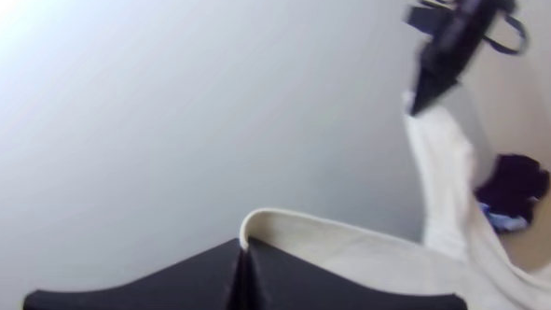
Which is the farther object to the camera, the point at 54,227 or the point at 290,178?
the point at 290,178

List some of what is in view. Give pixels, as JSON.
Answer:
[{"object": "t-shirt", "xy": [341, 251]}]

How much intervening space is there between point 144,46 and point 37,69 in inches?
9.69

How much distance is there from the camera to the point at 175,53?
650mm

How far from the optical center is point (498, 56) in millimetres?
1199

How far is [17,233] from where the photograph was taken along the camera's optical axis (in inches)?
18.40

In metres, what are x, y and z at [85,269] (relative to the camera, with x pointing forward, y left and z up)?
(0.510, 0.360, -0.220)

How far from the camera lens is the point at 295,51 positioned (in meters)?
0.760

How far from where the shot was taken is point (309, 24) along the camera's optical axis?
0.792m

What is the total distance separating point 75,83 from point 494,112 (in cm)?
141.2

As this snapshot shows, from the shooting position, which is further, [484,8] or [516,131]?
[516,131]

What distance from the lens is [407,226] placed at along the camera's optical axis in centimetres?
80.1

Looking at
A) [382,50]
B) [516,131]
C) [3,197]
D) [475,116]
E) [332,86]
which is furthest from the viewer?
[516,131]

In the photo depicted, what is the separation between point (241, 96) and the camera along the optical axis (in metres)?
0.687

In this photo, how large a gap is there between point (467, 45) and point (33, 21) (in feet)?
2.732

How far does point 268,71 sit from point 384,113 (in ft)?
1.112

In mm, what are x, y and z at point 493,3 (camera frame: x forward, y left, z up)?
(280, -259, 175)

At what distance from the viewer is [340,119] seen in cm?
77.3
